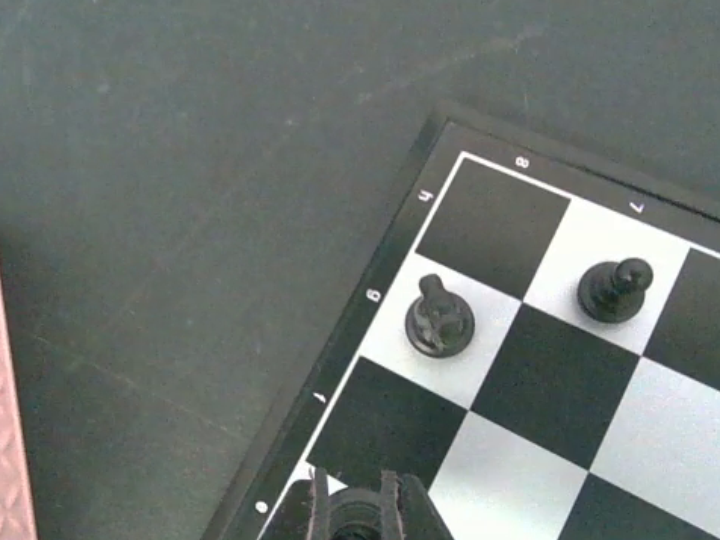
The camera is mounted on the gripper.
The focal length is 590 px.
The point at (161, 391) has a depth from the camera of 7.1 inches.
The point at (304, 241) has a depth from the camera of 7.4 inches.
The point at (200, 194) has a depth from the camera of 7.8 inches.
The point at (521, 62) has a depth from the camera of 7.6 inches.
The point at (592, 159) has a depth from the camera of 6.5 inches.
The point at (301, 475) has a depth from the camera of 5.9 inches.
